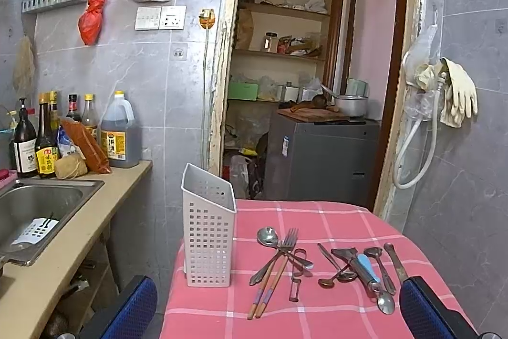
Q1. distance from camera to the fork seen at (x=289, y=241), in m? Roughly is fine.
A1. Around 0.59 m

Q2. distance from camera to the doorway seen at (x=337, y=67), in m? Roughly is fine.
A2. Around 2.08 m

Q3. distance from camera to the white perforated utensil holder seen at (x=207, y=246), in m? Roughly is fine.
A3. Around 0.41 m

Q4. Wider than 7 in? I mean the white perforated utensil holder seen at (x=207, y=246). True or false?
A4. False

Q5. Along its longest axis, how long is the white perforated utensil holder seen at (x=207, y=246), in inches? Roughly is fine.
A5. Around 7 in

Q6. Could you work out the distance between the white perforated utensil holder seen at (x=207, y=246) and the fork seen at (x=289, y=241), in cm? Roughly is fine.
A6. Around 22 cm

